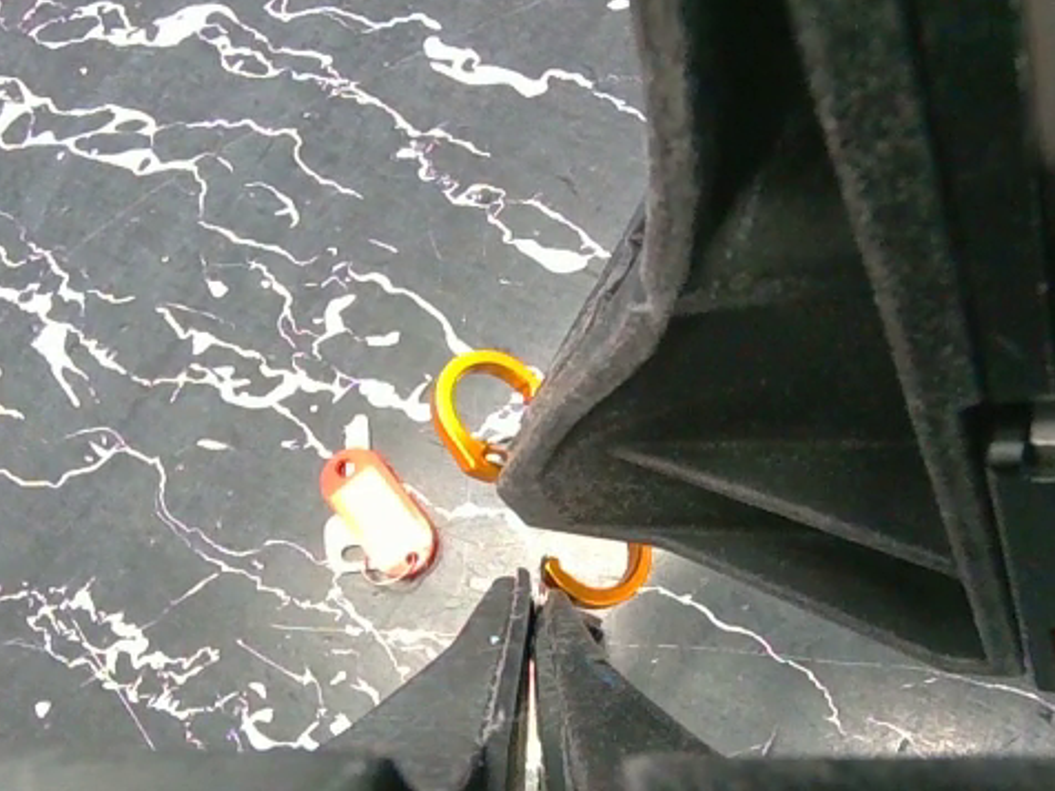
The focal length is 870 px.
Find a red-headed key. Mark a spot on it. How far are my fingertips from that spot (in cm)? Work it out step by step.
Where the fingertips would meet: pixel (531, 611), depth ≈ 14.9 cm
Red-headed key: pixel (364, 492), depth ≈ 28.0 cm
Forward = object depth - fingertip depth = 28.0 - 14.9 = 13.1 cm
Right of the fingertips ≈ -5.5 cm
Down from the fingertips ≈ -2.1 cm
Total distance = √(forward² + right² + down²) = √(13.1² + (-5.5)² + (-2.1)²) = 14.4 cm
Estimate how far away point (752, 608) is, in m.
0.259
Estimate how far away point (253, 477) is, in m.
0.292
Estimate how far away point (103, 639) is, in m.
0.285
